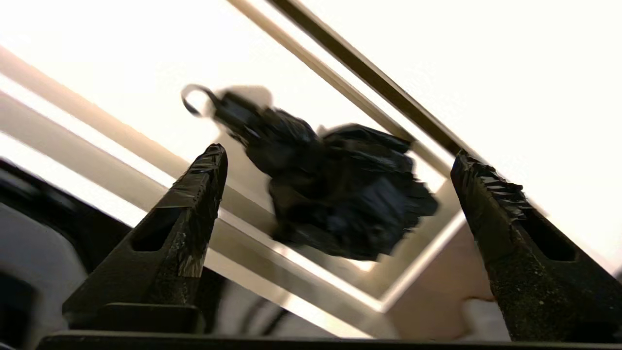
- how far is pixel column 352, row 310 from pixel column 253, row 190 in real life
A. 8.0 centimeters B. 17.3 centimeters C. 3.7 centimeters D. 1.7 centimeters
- B
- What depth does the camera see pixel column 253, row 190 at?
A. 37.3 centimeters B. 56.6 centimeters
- A
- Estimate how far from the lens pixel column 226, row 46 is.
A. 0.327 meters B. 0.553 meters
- A
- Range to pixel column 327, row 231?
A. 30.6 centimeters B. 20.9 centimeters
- A
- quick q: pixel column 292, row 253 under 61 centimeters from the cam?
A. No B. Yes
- B
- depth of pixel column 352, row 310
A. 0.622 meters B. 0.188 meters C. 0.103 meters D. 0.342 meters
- D
